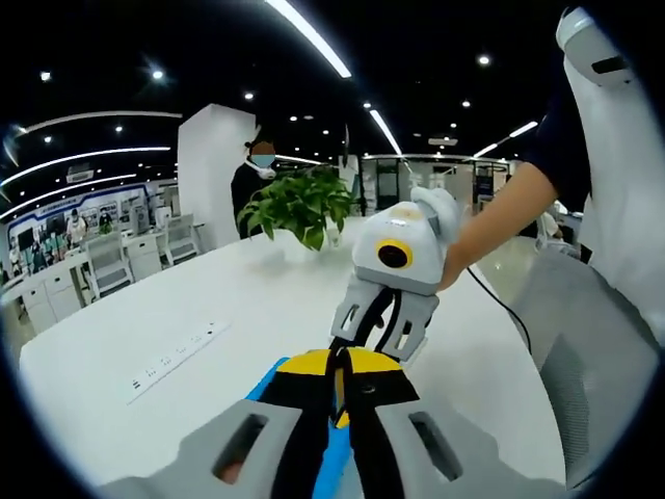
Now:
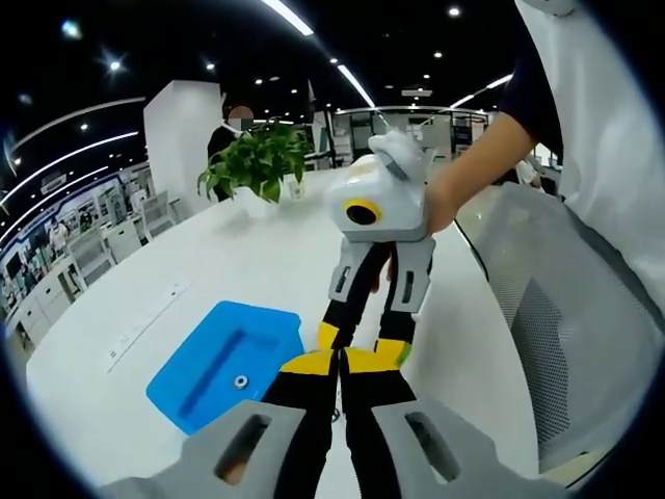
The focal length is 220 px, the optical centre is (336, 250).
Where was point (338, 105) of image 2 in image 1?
[366, 150]
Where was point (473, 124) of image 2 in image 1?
[495, 173]
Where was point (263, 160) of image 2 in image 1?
[310, 207]
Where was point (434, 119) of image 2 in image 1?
[458, 168]
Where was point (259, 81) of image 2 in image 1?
[293, 118]
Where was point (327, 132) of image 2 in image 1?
[359, 179]
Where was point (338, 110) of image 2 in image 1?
[365, 155]
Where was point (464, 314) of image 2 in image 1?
[506, 371]
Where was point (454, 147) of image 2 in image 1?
[476, 197]
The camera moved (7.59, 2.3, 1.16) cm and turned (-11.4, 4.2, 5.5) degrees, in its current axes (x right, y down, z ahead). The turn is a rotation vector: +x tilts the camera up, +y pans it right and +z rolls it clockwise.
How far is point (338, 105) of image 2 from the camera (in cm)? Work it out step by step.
Match in image 1: (366, 150)
Lens distortion: too large to triangulate
Depth: about 481.0 cm
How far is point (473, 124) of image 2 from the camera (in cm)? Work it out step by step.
Match in image 1: (495, 173)
Lens distortion: too large to triangulate
Depth: about 440.7 cm
